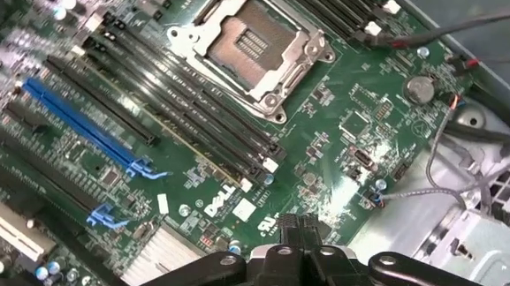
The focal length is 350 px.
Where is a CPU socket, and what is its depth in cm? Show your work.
Location: (248, 42)
Opposite edges: (203, 6), (298, 81)
Apparent size = √((298 − 203)² + (81 − 6)²) = 121 px
Real size ≈ 8.4 cm
Depth = focal length × real size / apparent size = 350 × 8.4 / 121 = 24.3 cm
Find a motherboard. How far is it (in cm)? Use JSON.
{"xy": [197, 94], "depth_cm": 24.3}
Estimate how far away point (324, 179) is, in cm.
25.0
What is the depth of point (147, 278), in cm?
23.5
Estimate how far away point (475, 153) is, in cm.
27.6
